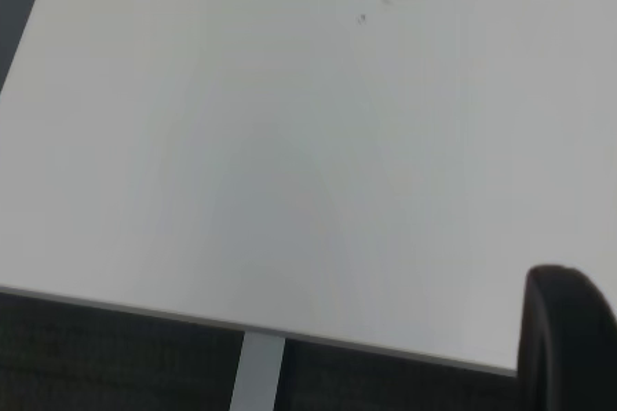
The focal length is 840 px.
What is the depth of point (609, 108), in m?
0.53
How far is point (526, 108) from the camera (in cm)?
53.3
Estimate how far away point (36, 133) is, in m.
0.54
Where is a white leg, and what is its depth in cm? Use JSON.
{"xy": [252, 400], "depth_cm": 111.7}
